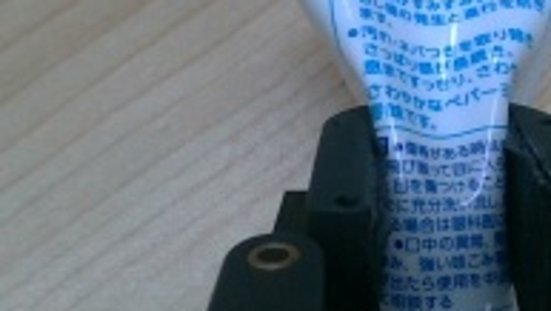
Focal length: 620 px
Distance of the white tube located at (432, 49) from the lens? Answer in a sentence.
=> The depth of the white tube located at (432, 49) is 9.3 centimeters.
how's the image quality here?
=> it's low resolution and a bit soft, so the small print is hard to read.
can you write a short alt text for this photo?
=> a black gripper holds a white tube with blue japanese text over a light wood-grain surface.
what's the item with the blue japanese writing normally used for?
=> cleaning your teeth
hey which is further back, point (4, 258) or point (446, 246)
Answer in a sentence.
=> Measured from the camera, the farther of point (4, 258) and point (446, 246) is point (4, 258).
